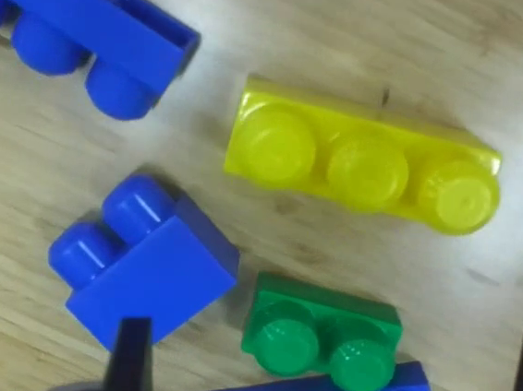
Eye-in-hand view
Query: If you measured the smaller yellow brick at (408, 170) with a tape, what would you get along its longest side? Give it in mm. No need to be exact.
Result: ~91 millimeters
Query: Is the small green brick at (322, 331) nearer the camera than the smaller yellow brick at (408, 170), or is it the reverse?
Result: the smaller yellow brick
